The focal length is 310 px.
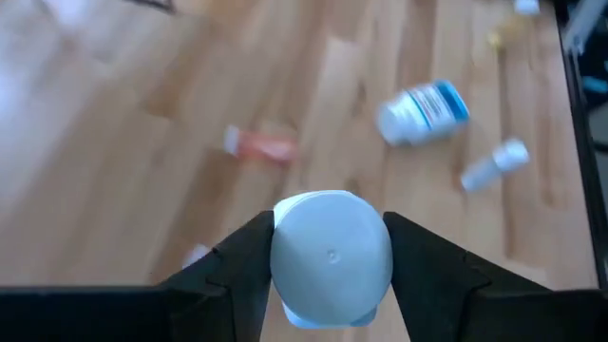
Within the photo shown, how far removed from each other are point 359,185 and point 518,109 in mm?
239

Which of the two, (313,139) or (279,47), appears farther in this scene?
(279,47)

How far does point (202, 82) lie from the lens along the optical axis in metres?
0.339

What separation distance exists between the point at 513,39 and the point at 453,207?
293mm

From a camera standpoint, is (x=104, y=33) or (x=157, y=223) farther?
(x=104, y=33)

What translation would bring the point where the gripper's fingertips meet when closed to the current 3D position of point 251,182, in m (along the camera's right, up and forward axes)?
(-0.063, 0.010, 0.189)

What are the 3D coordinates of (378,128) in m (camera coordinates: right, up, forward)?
(0.080, 0.050, 0.341)

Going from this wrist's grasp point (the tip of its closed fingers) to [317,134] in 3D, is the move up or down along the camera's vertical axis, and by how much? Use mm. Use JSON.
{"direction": "up", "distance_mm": 61}

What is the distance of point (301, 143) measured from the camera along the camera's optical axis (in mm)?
322

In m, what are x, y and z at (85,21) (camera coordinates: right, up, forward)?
(-0.257, 0.177, 0.354)

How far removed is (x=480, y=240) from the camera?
11.90 inches

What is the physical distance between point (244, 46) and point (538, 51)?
0.406 m

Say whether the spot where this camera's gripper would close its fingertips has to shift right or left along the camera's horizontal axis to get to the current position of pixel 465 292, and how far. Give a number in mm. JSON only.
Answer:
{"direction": "right", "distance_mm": 22}

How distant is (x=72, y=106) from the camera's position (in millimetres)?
308

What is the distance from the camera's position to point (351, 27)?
402 millimetres

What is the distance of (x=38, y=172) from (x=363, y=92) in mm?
335

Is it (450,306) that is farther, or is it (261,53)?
(261,53)

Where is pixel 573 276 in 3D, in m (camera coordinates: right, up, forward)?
(0.263, -0.101, 0.299)

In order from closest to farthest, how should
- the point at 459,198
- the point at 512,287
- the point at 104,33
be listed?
the point at 512,287, the point at 459,198, the point at 104,33

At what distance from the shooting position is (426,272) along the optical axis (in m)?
0.075

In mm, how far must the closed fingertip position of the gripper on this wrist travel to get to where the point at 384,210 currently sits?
205

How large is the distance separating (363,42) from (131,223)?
0.335 meters

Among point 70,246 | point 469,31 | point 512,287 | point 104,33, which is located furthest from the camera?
point 469,31

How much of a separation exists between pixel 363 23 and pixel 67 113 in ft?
1.179

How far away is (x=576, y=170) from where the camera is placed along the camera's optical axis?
351mm

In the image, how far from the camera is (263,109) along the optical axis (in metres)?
0.334

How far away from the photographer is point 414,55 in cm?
39.4
